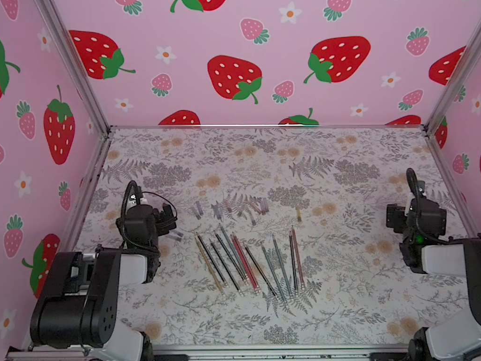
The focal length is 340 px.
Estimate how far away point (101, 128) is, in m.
1.242
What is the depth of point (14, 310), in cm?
80.3
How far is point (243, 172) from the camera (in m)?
1.116
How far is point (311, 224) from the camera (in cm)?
99.3
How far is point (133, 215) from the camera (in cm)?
74.5
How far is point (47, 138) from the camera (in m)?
0.941
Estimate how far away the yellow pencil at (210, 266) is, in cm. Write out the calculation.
Opposite edges: (195, 237), (225, 294)
True size ≈ 17.4 cm
Size in pixels = √((225 − 195)² + (294 − 237)²) = 64 px
Distance from the camera = focal length × true size ÷ size in pixels = 340 × 17.4 ÷ 64 = 92.4 cm
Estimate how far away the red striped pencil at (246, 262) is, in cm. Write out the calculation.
Opposite edges: (233, 235), (258, 290)
True size ≈ 16.2 cm
Size in pixels = √((258 − 233)² + (290 − 235)²) = 60 px
Distance from the camera = focal length × true size ÷ size in pixels = 340 × 16.2 ÷ 60 = 91.8 cm
